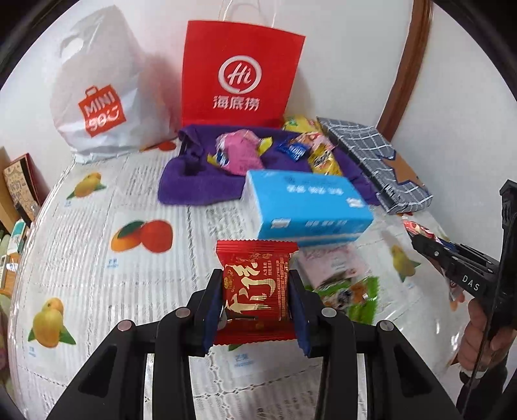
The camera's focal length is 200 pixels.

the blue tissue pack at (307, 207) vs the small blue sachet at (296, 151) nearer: The blue tissue pack
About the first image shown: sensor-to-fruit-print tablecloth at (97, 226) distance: 21 cm
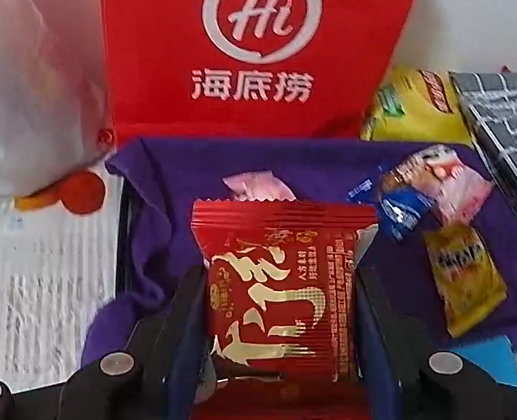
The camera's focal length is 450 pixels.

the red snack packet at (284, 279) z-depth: 11 cm
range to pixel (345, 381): 11 cm
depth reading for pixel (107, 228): 35 cm
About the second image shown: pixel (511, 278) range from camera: 34 cm
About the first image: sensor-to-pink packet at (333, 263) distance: 21 cm
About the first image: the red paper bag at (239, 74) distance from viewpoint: 31 cm
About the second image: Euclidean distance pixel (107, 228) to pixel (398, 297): 24 cm
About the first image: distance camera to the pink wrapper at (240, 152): 27 cm
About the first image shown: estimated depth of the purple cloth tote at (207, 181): 25 cm
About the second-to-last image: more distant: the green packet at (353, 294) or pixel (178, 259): Pixel (178, 259)
